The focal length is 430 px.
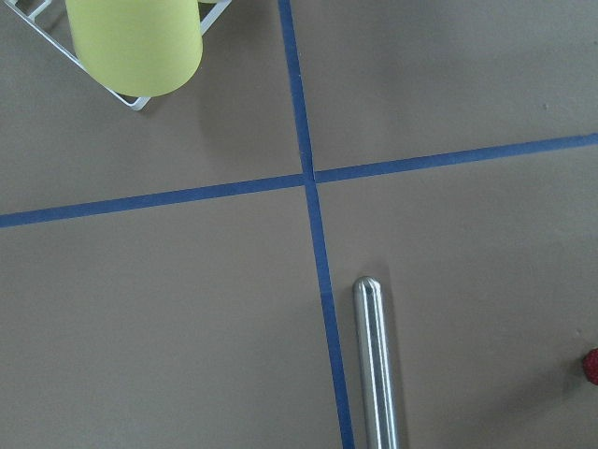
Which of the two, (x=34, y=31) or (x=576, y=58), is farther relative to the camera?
(x=576, y=58)

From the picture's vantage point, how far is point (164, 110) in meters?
0.34

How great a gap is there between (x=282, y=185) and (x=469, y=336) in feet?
0.64

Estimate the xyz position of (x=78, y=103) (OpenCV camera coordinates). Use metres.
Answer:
(-0.173, -0.097, 0.339)

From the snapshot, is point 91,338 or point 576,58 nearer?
point 91,338

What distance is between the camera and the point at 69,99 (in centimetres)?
33.8

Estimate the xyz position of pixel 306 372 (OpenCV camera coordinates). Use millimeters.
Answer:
(6, 116, 347)

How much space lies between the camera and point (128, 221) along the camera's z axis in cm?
34.0

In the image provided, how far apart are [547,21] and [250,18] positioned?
0.25 m

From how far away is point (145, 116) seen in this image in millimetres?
342

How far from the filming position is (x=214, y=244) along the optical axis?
344mm

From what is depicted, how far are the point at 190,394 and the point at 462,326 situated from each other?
0.22 meters

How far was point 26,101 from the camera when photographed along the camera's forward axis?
33.6 centimetres

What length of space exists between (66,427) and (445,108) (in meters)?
0.39

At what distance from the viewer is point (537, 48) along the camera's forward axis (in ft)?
1.18

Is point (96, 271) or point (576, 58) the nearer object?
point (96, 271)

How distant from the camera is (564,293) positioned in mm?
360

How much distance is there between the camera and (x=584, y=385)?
1.180 feet

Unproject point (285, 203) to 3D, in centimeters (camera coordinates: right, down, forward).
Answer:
(-1.1, -1.9, 34.7)

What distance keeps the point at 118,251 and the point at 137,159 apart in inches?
2.88

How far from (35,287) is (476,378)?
0.36 m
